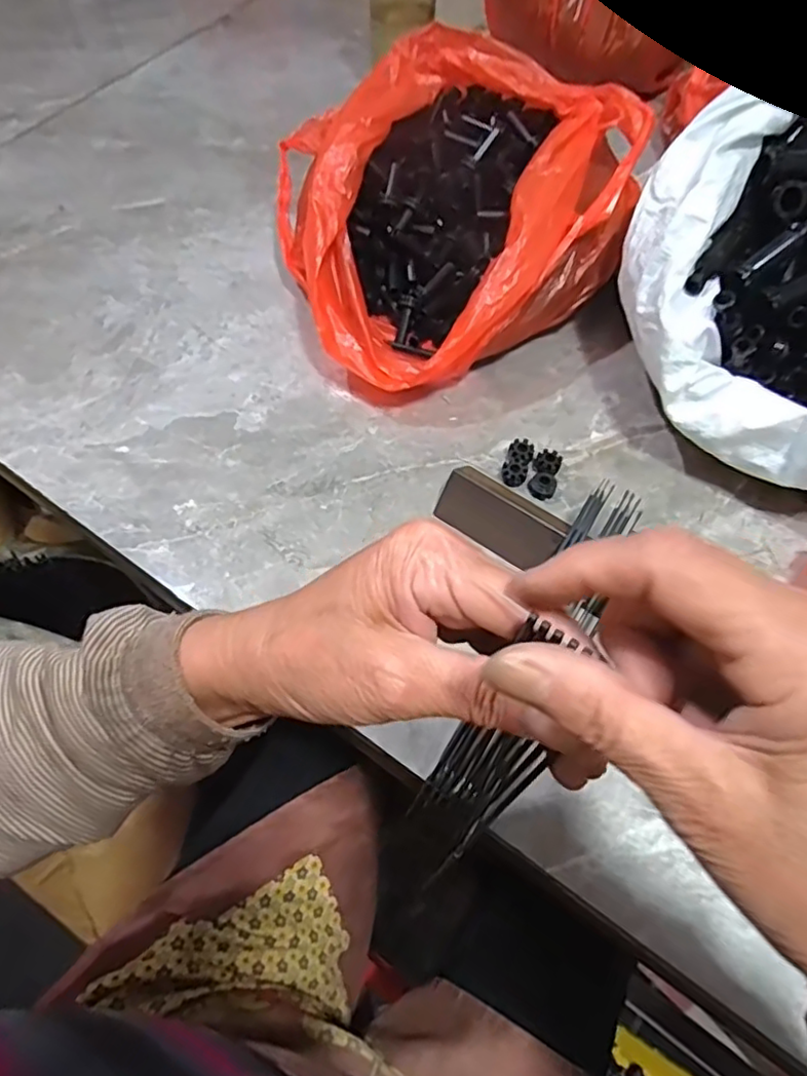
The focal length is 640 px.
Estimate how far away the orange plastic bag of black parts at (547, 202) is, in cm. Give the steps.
Edge pixels: (275, 198), (638, 198)
Physical size ≈ 30.6 cm
Apparent size = 638 − 275 = 363 px
Distance = focal length × physical size ÷ apparent size = 640 × 30.6 ÷ 363 = 54.0 cm
